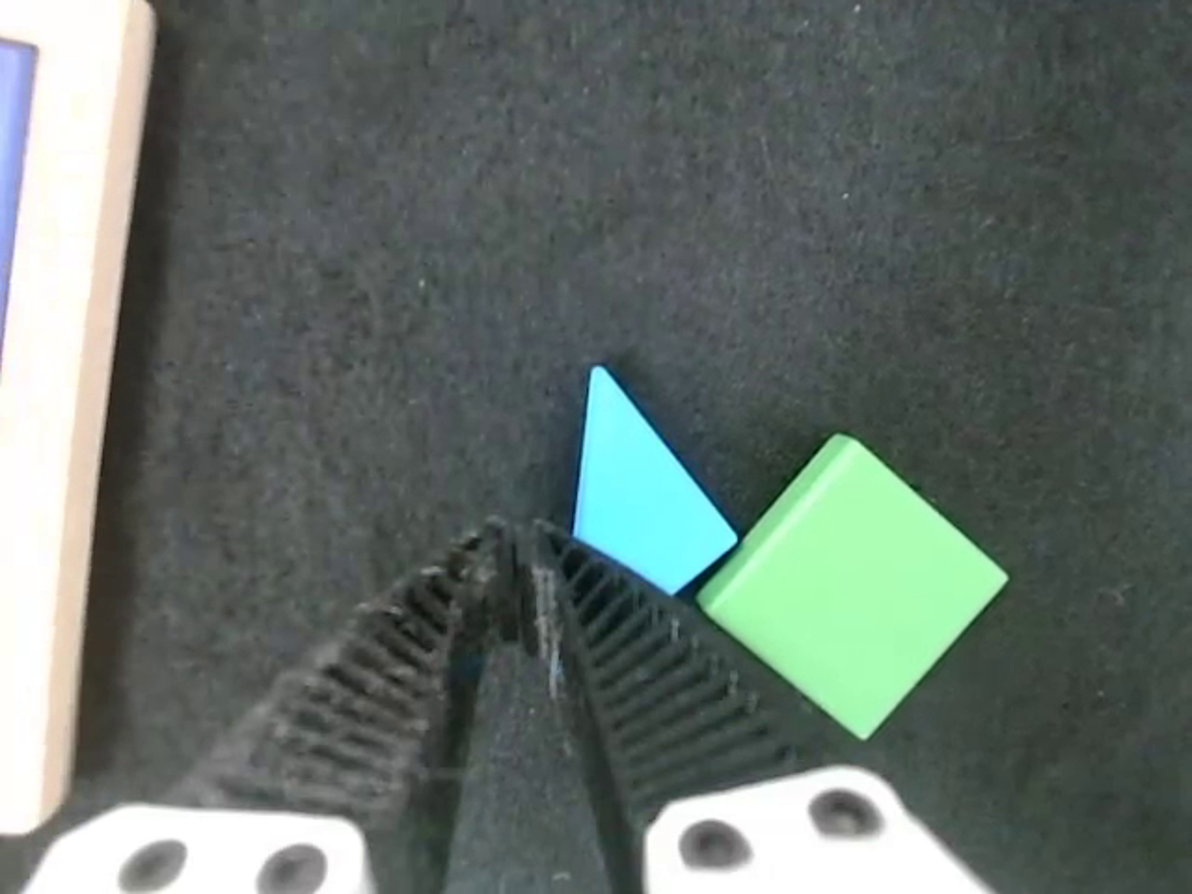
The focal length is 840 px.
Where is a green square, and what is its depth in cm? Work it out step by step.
Position in the image: (853, 585)
Edge pixels: (765, 512), (934, 661)
Size in the image = sqrt((934 - 765)^2 + (661 - 512)^2) = 225 px
True size ≈ 3.6 cm
Depth = focal length * true size / size in the image = 840 * 3.6 / 225 = 13.4 cm
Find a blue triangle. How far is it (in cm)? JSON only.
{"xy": [643, 511], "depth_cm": 13.0}
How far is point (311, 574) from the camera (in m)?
0.136
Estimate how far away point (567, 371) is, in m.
0.134
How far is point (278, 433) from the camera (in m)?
0.133
